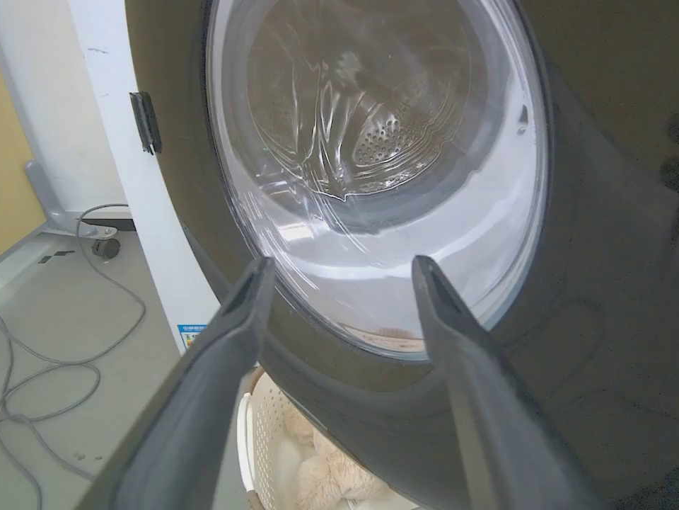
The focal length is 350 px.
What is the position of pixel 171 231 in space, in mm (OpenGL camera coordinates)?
(-230, 31, -473)

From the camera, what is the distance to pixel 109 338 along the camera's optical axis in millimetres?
737

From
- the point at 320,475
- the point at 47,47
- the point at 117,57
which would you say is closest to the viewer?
the point at 117,57

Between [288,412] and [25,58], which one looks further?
[25,58]

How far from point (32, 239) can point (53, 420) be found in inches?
23.32

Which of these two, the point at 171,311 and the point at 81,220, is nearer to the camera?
the point at 171,311

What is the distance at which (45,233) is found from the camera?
976mm

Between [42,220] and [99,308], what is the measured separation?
1.179 ft

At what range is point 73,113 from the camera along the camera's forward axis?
2.848 feet

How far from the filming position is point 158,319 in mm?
779

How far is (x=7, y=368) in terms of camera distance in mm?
671

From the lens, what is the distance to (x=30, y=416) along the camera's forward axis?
0.59 meters

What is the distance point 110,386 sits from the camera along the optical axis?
0.65m

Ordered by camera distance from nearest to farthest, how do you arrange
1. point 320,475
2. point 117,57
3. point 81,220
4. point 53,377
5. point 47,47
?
1. point 117,57
2. point 320,475
3. point 53,377
4. point 47,47
5. point 81,220

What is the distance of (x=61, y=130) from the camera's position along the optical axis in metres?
0.89

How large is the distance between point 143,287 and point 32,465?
42.4 cm

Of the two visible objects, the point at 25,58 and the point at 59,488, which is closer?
the point at 59,488

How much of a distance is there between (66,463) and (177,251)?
1.265ft

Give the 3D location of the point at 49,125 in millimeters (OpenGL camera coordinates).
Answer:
(-756, 338, -880)

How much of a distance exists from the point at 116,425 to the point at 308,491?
36.3 centimetres

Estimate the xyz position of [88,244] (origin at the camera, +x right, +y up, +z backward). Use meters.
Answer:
(-0.725, 0.032, -0.998)

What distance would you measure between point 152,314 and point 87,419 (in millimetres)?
250

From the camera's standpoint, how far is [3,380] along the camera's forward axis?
651mm
